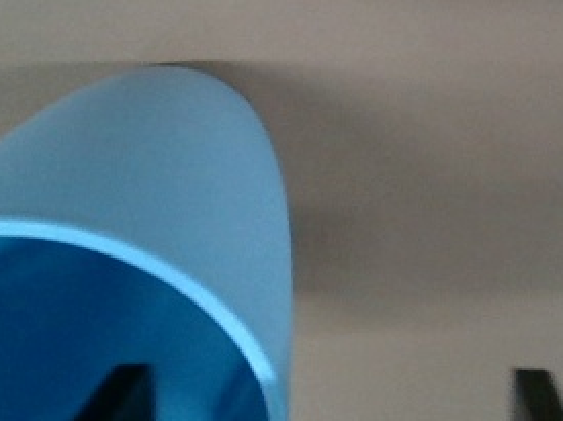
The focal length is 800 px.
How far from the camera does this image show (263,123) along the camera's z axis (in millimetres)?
220

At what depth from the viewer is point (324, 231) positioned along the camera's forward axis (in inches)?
9.34

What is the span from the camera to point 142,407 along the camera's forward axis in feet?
0.522

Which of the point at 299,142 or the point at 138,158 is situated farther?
the point at 299,142

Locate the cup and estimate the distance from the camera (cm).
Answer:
(119, 234), 12.1 cm

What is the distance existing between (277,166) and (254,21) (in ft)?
0.127

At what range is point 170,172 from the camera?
14.7 centimetres

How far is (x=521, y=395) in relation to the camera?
0.140 meters

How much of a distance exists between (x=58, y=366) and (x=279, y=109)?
8.4 cm

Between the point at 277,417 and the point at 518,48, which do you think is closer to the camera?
the point at 277,417

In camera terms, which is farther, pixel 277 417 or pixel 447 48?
pixel 447 48

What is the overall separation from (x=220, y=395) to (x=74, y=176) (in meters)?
0.067

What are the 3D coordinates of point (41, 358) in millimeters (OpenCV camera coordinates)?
(-53, 33, 193)

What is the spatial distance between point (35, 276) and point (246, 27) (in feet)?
0.266

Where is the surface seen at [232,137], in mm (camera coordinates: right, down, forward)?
(-11, -17, 182)

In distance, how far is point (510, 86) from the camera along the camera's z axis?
0.210 metres

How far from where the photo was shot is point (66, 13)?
211 millimetres

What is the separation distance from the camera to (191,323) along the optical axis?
0.206 metres
